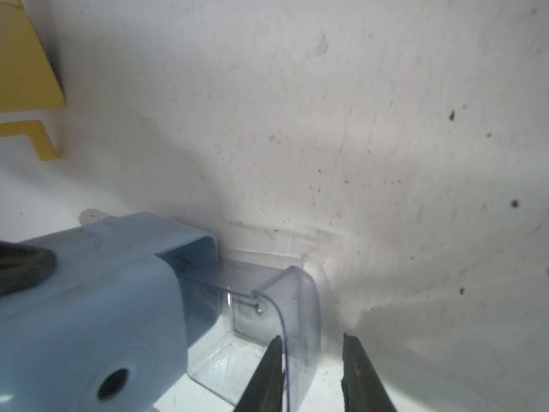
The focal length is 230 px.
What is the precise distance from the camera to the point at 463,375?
7.8 centimetres

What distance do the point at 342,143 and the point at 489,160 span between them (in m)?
0.046

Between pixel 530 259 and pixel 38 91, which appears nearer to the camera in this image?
pixel 530 259

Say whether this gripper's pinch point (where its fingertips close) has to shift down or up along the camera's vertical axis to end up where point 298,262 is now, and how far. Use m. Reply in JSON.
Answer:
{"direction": "up", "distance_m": 0.029}

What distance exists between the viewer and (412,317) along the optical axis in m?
0.084

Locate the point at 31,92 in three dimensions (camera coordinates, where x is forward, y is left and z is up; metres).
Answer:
(0.157, 0.147, 0.064)

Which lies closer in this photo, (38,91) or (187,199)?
(187,199)

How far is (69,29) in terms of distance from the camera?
0.159 metres

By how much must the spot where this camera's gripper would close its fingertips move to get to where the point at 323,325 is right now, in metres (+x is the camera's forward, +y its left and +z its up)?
(0.012, -0.009, 0.002)

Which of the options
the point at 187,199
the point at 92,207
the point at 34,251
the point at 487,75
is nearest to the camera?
the point at 487,75

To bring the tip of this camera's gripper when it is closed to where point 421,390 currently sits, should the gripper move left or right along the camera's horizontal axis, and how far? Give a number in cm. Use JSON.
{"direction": "right", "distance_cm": 4.6}

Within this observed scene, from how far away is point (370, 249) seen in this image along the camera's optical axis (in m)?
0.087

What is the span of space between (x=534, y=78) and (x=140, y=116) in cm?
16.9

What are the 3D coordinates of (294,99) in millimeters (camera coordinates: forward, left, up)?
(92, -9, 40)

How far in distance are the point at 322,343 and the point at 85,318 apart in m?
0.090

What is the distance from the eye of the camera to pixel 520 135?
61mm

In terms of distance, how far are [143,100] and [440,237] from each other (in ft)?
0.516

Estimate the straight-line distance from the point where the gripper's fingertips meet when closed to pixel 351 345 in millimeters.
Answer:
20

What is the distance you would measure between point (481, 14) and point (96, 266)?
0.474 ft

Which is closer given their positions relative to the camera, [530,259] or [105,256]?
[530,259]

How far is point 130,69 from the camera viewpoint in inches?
5.41

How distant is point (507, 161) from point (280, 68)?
0.272ft

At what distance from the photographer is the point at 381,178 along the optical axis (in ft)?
0.266

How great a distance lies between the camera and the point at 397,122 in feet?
0.249

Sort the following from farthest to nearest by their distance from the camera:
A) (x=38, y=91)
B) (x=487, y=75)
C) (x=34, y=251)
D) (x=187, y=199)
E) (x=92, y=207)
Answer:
(x=92, y=207)
(x=38, y=91)
(x=187, y=199)
(x=34, y=251)
(x=487, y=75)

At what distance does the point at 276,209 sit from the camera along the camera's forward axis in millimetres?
105

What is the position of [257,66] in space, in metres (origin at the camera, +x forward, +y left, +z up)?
(0.099, 0.007, 0.054)
